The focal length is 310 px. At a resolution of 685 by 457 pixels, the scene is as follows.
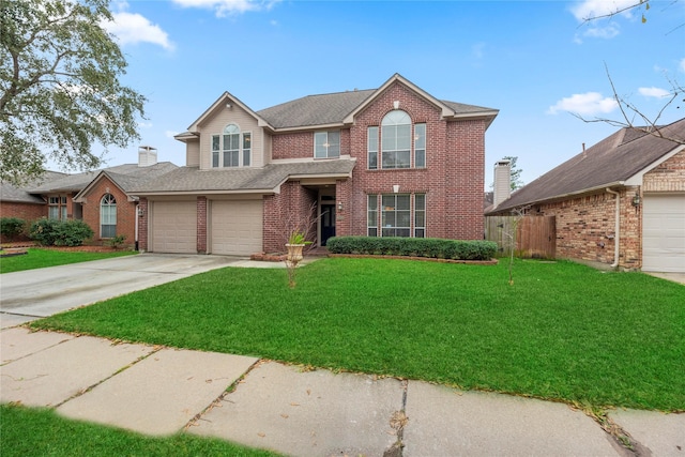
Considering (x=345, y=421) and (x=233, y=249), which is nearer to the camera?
(x=345, y=421)

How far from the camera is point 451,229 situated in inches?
491

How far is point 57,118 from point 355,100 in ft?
40.9

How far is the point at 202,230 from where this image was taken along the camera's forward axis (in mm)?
13180

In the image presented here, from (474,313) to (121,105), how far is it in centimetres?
1479

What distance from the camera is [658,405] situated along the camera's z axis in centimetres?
276

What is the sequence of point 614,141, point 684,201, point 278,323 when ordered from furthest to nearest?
1. point 614,141
2. point 684,201
3. point 278,323

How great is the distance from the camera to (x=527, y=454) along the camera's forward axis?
2.23m

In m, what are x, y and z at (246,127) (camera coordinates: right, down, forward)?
(-4.41, -4.64, 14.07)

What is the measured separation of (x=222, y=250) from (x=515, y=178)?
174 feet

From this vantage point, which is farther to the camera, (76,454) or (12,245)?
(12,245)

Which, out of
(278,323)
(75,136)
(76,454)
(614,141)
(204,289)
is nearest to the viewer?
(76,454)

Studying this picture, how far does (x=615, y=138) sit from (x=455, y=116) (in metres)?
10.8

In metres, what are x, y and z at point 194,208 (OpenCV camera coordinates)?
(-6.57, -0.90, 13.52)

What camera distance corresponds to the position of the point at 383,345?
3.93 m

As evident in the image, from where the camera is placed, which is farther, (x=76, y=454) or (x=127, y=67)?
(x=127, y=67)

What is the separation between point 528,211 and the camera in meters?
16.6

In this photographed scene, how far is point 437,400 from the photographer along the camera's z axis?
2.87 m

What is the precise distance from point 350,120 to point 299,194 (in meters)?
3.89

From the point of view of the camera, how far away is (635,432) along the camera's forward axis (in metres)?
2.45

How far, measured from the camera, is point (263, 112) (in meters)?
16.6

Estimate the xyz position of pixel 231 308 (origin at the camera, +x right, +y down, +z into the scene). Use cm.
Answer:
(-197, 143, 542)

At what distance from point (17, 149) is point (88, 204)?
6913 millimetres
